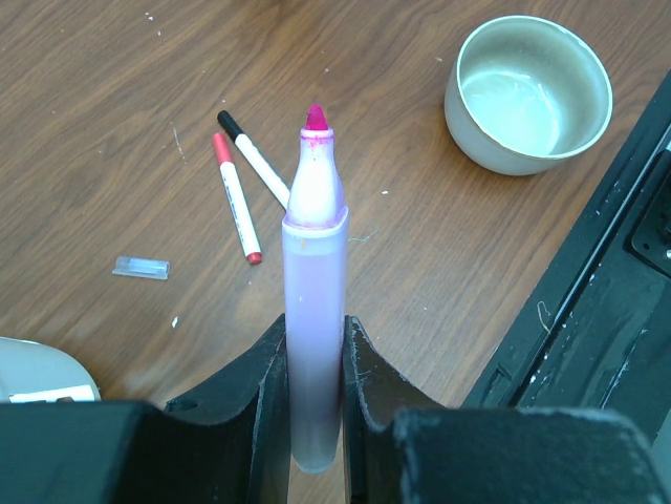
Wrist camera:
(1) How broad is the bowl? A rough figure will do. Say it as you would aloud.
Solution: Fifteen centimetres.
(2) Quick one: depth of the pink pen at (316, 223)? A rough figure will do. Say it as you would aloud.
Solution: Nine centimetres.
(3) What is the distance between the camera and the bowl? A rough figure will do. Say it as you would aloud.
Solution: Forty-one centimetres.
